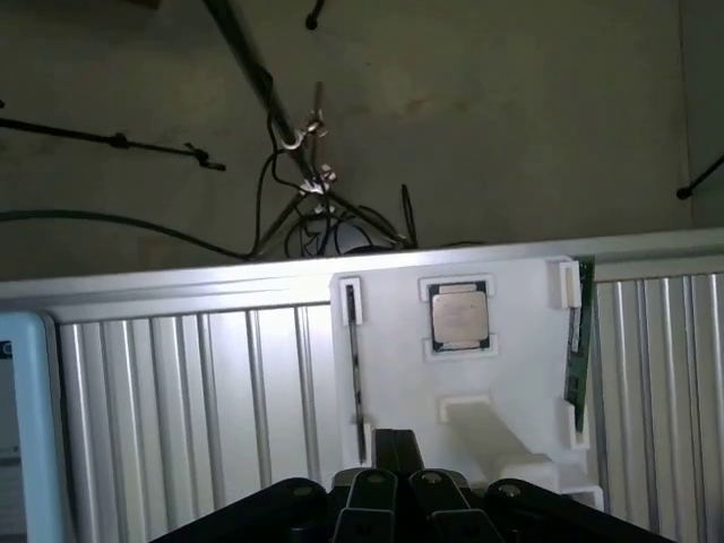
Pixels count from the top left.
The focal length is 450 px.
Operator: Point to any ram, then give the depth in cm. It may not be in the frame, in which case answer "skip".
Robot: (x=580, y=341), 34 centimetres
Operator: How far is the spot at pixel (x=640, y=261) to the spot at pixel (x=432, y=87)? Roughly is fine. Answer in a sentence.
Robot: It comes to 101 centimetres.
Operator: Depth to the spot at pixel (x=545, y=55), please. Roughly is fine. Answer in a sentence.
Robot: The spot at pixel (x=545, y=55) sits about 124 centimetres away.
Operator: How far into the scene is the white holder at (x=499, y=373), counting from the camera? Roughly is fine. Tell me briefly. It may not be in the frame, in which case answer "skip".
Robot: 35 centimetres.
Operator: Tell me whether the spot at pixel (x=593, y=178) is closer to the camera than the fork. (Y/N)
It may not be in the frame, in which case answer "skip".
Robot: skip
